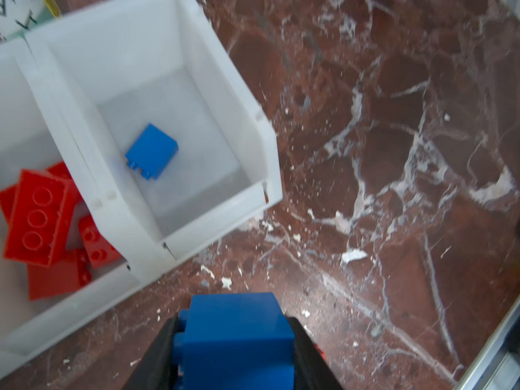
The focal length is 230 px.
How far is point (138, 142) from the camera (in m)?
0.210
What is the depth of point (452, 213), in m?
0.254
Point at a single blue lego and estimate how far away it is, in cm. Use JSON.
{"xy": [152, 150], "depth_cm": 21.1}
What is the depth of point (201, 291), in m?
0.214
